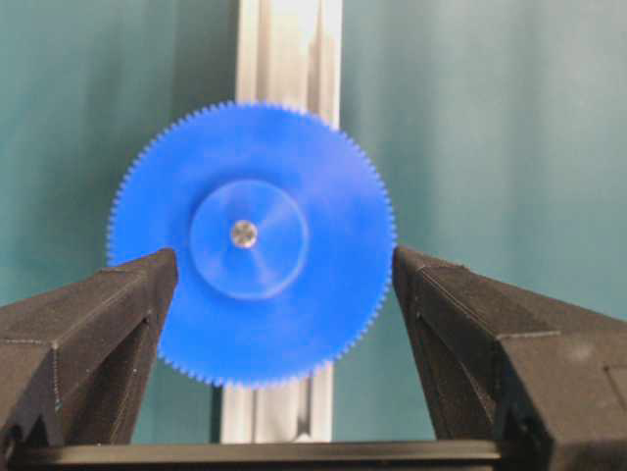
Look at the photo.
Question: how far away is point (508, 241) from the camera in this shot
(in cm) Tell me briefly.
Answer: Close to 37 centimeters.

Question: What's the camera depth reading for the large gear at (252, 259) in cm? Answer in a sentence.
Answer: I'd say 31 centimeters.

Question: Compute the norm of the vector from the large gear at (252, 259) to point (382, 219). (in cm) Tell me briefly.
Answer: About 7 centimeters.

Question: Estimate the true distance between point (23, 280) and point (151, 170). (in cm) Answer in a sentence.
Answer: The distance is about 12 centimeters.

